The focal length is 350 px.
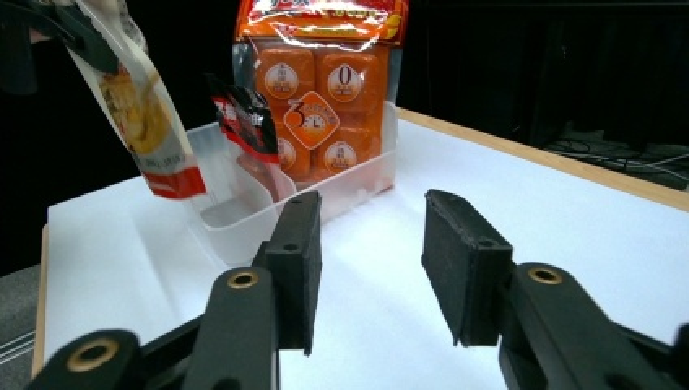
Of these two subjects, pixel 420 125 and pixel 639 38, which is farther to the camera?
pixel 639 38

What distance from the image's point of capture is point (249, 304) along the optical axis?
0.198ft

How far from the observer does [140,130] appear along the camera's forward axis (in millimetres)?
226

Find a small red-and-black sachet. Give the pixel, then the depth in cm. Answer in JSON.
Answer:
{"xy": [244, 114], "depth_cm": 31.0}

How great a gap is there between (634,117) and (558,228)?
191.0cm

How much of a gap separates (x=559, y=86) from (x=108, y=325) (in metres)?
1.82

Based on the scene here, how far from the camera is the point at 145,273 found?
12.99 inches

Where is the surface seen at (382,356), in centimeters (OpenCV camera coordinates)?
(2.6, 10.8, 23.5)

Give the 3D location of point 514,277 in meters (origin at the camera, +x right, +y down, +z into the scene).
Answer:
(0.033, 0.016, 0.068)

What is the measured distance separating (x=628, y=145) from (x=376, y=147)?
2.00 m

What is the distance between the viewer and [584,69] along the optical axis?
1.72 m

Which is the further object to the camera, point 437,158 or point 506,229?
point 437,158

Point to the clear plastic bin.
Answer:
(244, 220)

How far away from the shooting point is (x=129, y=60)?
0.20m

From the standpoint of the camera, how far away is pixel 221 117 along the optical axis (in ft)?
1.21

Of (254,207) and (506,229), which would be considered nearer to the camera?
(506,229)

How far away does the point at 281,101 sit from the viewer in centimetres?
38.4

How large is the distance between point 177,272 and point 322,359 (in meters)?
0.17

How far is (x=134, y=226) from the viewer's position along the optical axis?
1.314 ft
